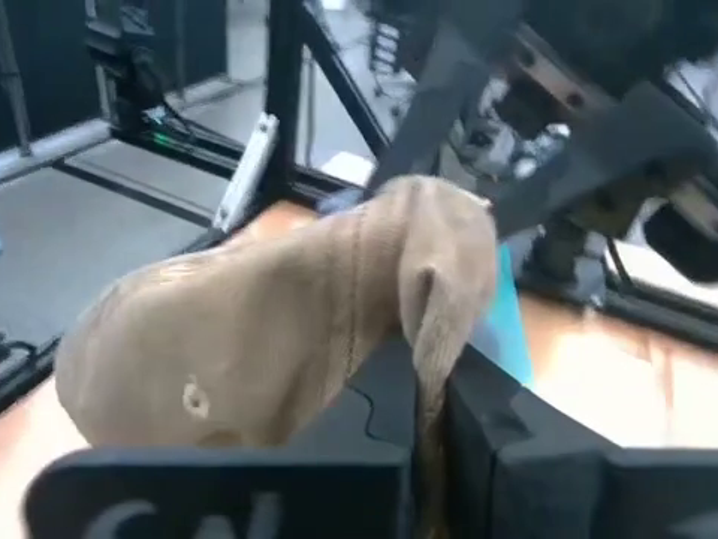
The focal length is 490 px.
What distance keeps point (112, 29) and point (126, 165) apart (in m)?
1.917

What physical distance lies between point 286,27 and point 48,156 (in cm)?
219.7

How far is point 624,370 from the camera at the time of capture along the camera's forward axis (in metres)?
0.489

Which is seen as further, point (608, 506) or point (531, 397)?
point (531, 397)

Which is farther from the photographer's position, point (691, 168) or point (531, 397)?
point (691, 168)

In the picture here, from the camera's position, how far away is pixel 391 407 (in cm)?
6.7

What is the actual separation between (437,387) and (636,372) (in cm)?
49.7

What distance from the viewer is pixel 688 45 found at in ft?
0.474

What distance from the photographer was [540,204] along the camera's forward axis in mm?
143

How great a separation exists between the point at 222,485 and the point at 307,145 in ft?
2.091

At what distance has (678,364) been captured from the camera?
1.661 ft

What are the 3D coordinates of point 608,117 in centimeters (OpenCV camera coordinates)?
(7.6, -4.7, 14.7)

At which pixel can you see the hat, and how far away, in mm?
[427,324], 89 mm

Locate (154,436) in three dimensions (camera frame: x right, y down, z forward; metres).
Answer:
(-0.051, 0.041, 0.120)

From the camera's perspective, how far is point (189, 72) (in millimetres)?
3066

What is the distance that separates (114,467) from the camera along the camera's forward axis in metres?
0.034

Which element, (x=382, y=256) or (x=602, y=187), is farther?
(x=602, y=187)

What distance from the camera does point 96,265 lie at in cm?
174.0

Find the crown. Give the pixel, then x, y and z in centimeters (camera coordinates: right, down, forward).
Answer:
(229,360), at (-3.0, 2.1, 11.5)
